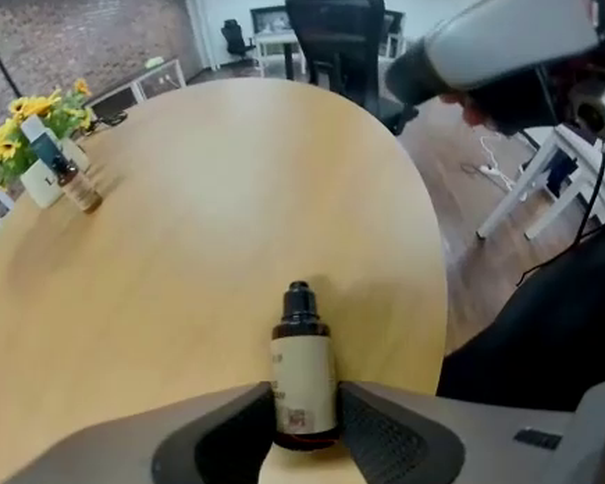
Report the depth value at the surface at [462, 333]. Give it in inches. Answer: It's roughly 32.3 inches from the lens.
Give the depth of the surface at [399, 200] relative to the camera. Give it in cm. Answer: Somewhere near 18.0 centimetres.
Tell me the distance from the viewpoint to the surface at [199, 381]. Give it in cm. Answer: Roughly 10.0 centimetres.
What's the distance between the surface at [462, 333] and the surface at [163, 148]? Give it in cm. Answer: That's roughly 127.4 centimetres.
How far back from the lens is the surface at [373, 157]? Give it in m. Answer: 0.221 metres from the camera.
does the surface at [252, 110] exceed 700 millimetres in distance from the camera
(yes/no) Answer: No
